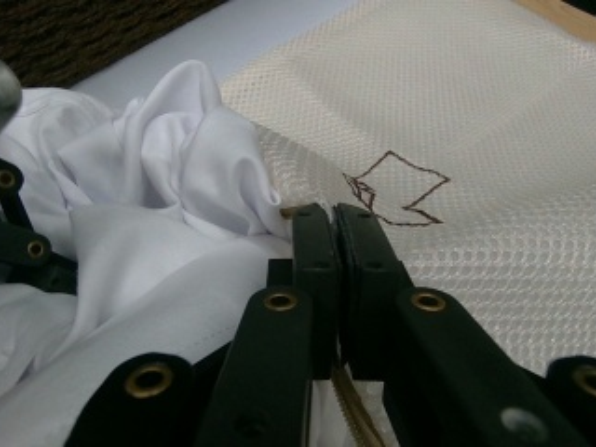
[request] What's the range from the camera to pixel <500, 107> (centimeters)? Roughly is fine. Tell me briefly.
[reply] Maybe 25 cm.
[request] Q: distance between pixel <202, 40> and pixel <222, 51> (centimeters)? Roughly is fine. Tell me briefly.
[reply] Roughly 2 cm.
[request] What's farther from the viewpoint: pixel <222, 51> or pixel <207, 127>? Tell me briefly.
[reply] Pixel <222, 51> is more distant.
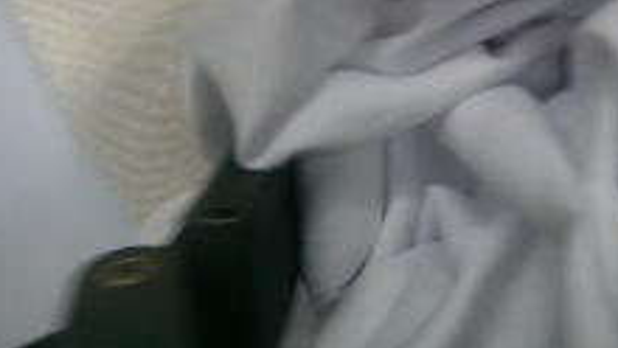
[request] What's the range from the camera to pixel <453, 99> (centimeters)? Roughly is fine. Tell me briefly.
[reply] Maybe 8 cm.
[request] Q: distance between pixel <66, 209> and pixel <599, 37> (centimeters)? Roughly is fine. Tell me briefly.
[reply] Roughly 15 cm.
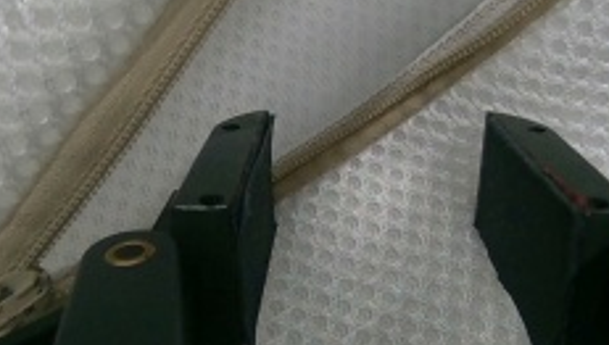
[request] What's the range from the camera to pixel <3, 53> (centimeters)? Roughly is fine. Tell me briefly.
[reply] Maybe 12 cm.
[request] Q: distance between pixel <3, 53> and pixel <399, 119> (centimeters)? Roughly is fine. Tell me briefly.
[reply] Roughly 8 cm.
